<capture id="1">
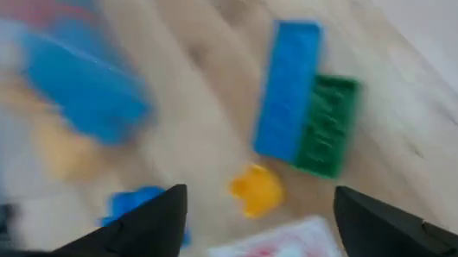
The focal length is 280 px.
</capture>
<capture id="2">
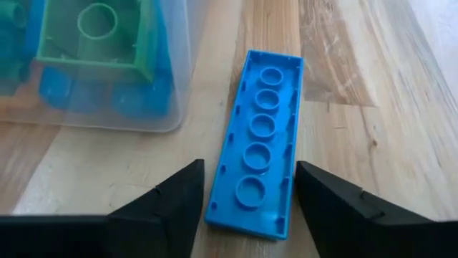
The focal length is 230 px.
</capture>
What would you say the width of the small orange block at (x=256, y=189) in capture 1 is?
3.3 cm
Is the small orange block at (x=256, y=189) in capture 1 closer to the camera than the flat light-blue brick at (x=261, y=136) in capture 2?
no
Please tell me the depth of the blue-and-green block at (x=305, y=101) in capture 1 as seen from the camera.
19.3 cm
